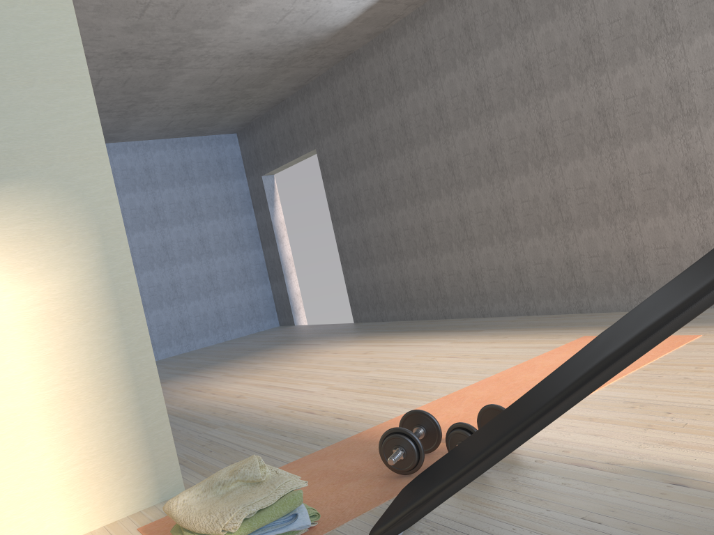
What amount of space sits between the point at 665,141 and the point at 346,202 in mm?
3567

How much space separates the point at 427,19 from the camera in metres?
5.31

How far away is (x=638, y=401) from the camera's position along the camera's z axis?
97.2 inches

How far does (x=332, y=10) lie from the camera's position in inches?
198

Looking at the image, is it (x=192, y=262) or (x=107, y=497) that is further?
(x=192, y=262)

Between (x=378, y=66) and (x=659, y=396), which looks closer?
(x=659, y=396)

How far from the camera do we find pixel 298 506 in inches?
76.7

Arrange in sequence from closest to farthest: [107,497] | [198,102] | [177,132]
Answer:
[107,497], [198,102], [177,132]

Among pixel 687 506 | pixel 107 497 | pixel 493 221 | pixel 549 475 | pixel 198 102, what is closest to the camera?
pixel 687 506

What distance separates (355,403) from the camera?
3.42 metres

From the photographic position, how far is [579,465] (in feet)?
6.54

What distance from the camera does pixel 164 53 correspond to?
16.9 feet

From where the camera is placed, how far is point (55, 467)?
2.31 m

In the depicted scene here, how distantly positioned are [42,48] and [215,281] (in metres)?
5.95

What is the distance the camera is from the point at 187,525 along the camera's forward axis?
1835mm

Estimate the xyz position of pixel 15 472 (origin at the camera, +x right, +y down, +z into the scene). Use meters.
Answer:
(-1.23, 0.74, 2.24)

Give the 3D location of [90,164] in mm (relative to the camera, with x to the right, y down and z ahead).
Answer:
(-1069, -413, 2484)

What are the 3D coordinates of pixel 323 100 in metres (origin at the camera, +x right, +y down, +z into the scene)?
(-0.36, -1.83, 6.78)

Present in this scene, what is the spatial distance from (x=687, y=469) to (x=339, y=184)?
5398mm

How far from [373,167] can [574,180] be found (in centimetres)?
235

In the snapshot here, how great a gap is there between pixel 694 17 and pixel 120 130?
593 cm

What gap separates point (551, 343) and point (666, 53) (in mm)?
1906
